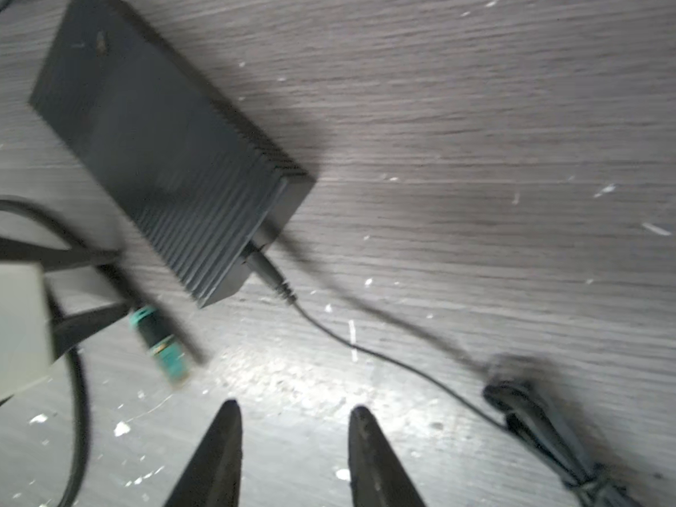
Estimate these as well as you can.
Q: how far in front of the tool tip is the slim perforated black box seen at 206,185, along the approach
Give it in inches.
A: 3.3 inches
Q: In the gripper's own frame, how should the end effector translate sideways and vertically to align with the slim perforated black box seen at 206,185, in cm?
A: left: 3.5 centimetres and up: 2.3 centimetres
